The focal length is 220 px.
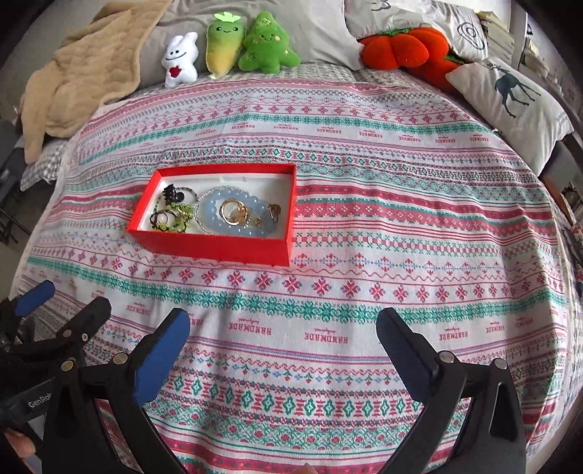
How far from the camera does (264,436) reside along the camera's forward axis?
137 millimetres

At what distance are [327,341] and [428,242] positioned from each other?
0.539 ft

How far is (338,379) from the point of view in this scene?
0.173 meters

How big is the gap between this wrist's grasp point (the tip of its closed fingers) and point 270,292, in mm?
85

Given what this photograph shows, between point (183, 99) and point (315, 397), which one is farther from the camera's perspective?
point (183, 99)

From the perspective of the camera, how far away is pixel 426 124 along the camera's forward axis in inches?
11.70

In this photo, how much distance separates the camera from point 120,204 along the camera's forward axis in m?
0.276

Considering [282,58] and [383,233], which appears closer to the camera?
[383,233]

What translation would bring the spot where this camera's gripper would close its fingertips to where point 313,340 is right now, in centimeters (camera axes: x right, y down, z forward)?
(2.5, 4.8, 6.0)

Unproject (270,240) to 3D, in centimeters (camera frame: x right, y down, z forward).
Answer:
(-1.2, -0.5, 18.6)

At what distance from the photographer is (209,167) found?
0.237 m

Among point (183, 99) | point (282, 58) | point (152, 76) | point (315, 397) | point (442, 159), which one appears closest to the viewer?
point (315, 397)

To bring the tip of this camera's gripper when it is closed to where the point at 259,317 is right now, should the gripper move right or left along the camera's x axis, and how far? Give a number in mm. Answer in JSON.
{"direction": "left", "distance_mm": 25}

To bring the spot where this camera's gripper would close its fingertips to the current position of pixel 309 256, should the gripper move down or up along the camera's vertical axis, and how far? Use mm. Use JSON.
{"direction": "up", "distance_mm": 26}

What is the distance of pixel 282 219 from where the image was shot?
0.693ft

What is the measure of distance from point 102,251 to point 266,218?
0.798 feet

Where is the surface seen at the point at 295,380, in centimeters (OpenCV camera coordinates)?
(0.9, 11.8, 17.3)

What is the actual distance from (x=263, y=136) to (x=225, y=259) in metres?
0.210

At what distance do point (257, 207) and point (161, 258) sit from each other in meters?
0.137

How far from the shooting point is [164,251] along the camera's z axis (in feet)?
0.783

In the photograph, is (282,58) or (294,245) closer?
(294,245)

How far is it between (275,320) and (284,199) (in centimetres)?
11.7

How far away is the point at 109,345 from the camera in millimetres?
183

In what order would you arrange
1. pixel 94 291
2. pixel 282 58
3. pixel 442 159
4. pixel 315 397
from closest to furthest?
1. pixel 315 397
2. pixel 94 291
3. pixel 442 159
4. pixel 282 58

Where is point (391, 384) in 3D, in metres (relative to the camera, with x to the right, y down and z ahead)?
(0.099, 0.129, 0.163)

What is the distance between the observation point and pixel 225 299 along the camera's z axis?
0.213 m

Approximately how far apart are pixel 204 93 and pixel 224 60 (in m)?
0.205
